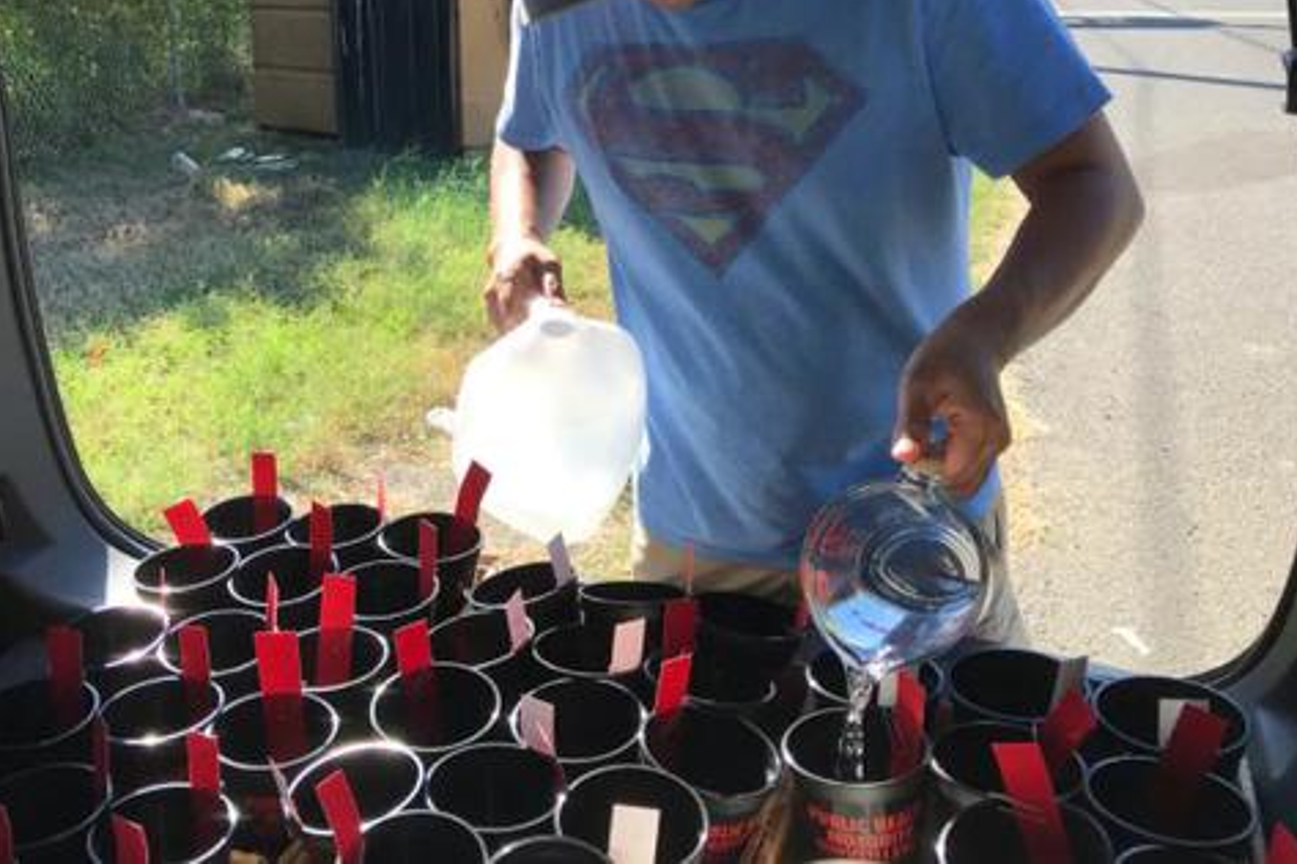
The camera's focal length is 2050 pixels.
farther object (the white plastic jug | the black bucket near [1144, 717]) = white plastic jug
